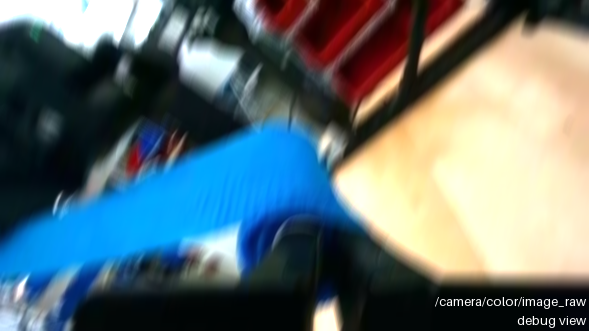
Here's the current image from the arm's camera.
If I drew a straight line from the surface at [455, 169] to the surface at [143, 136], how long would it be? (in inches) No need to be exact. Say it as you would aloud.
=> Two hundred one inches.
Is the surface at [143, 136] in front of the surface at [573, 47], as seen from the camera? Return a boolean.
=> False
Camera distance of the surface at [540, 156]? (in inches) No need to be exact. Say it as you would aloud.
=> Thirteen inches.
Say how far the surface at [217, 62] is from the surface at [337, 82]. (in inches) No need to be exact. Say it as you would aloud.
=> One hundred thirty inches.
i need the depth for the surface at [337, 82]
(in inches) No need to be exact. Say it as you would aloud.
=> Seventy-eight inches.
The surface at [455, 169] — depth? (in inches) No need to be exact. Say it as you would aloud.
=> Seventeen inches.
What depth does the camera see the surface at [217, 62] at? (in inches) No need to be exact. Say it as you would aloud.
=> One hundred eighty-five inches.
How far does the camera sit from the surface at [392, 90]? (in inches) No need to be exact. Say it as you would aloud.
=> Twenty-six inches.
